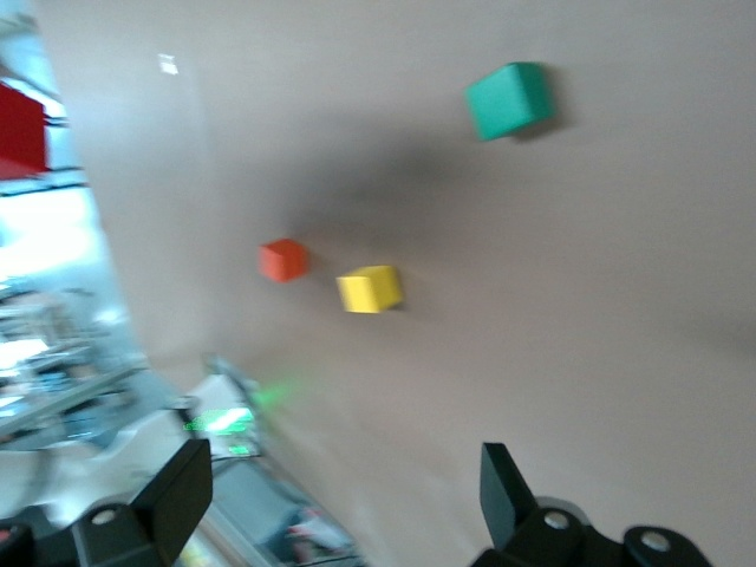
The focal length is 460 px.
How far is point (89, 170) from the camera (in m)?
1.287
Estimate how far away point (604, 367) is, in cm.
45.2
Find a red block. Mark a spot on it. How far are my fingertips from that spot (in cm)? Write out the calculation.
Where the fingertips would meet: at (350, 451), depth ≈ 16.4 cm
Red block: at (281, 256), depth ≈ 69.3 cm
Ahead = object depth - fingertip depth = 69.3 - 16.4 = 52.9 cm
Right of the fingertips ≈ -14.0 cm
Down from the fingertips ≈ -10.3 cm
Total distance = sqrt(ahead^2 + right^2 + down^2) = sqrt(52.9^2 + (-14.0)^2 + (-10.3)^2) = 55.7 cm
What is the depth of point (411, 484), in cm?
74.4
